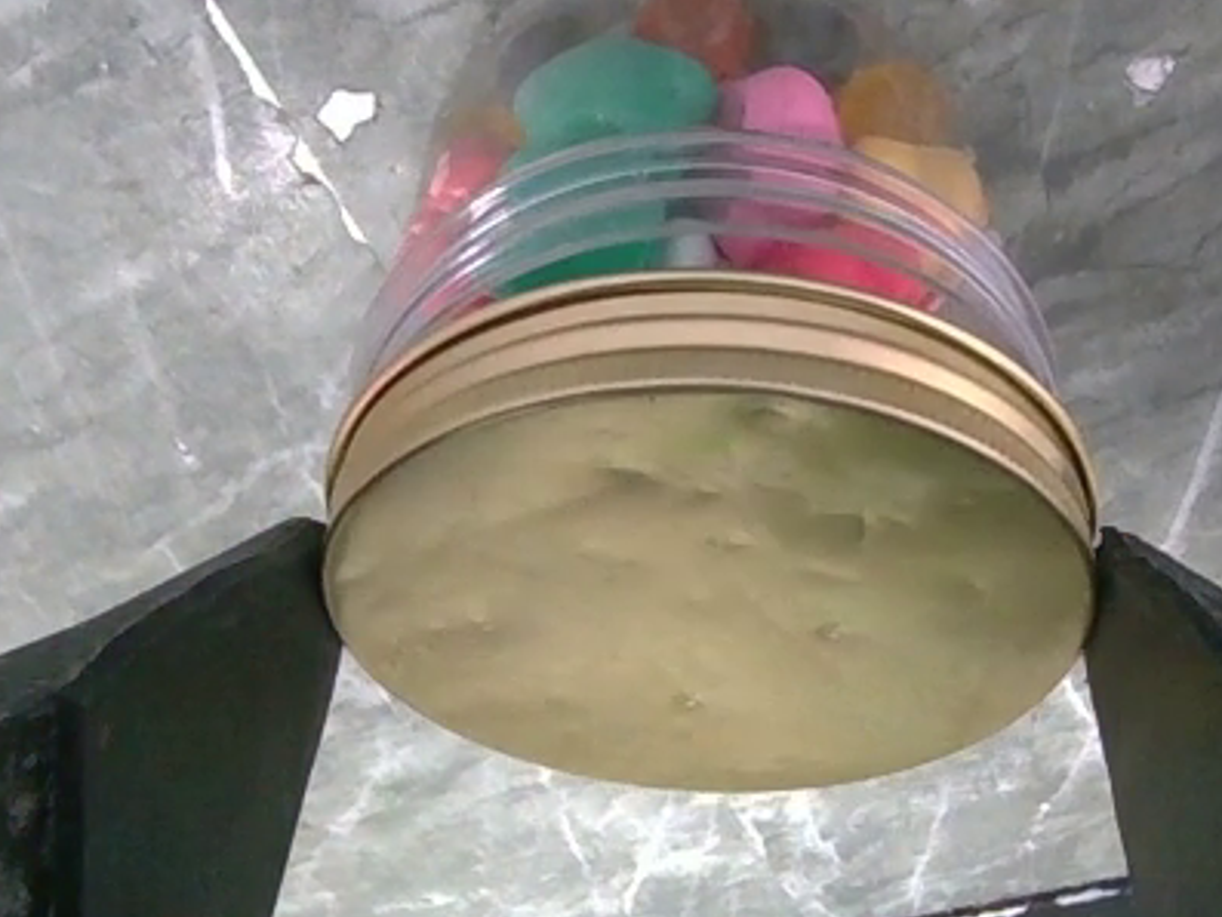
Input: Width across the gold lid at pixel (706, 570), please. Measure in mm. Use a full sentence.
Output: The width of the gold lid at pixel (706, 570) is 75 millimeters.
Input: Depth estimate for the gold lid at pixel (706, 570), please. Measure in mm. Use a full sentence.
Output: From the lens, the gold lid at pixel (706, 570) is about 136 millimeters away.
